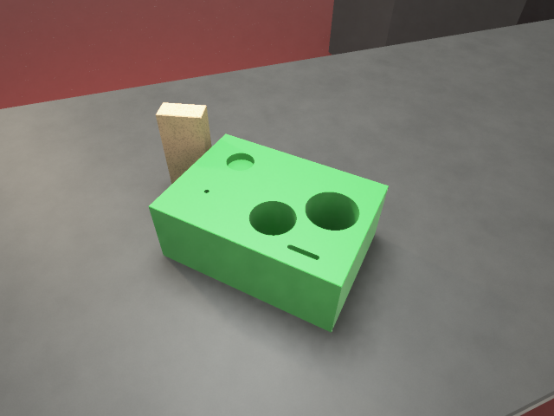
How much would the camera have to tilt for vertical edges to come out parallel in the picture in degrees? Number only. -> 45
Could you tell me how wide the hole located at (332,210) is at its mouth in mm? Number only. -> 48
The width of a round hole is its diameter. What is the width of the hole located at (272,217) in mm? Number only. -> 41
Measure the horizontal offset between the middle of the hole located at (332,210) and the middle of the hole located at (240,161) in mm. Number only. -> 108
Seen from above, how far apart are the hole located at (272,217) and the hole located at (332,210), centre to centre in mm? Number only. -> 53
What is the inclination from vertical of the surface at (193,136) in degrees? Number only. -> 0
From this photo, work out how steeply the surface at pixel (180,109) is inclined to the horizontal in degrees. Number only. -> 0
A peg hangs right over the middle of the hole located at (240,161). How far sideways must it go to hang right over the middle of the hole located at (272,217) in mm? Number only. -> 83
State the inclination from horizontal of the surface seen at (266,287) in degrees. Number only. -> 90
